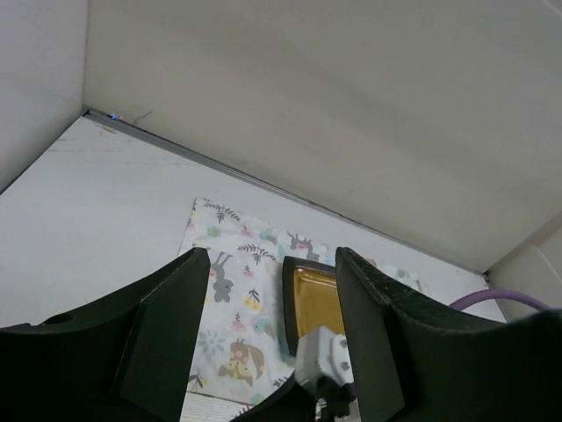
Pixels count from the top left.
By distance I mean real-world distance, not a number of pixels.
line length the spot at pixel 200,133 to the spot at pixel 39,323 - 46.6 cm
the spot at pixel 200,133 distance from lens - 73.3 cm
depth at the spot at pixel 176,331 - 10.5 cm
lens-to-spot at pixel 160,376 distance - 9.2 cm
the spot at pixel 535,283 or the spot at pixel 107,280 farther away - The spot at pixel 535,283
camera-to-spot at pixel 39,323 distance - 39.2 cm
distance camera to the spot at pixel 205,272 - 14.3 cm
the spot at pixel 107,280 distance from the spot at pixel 535,283 - 102.6 cm
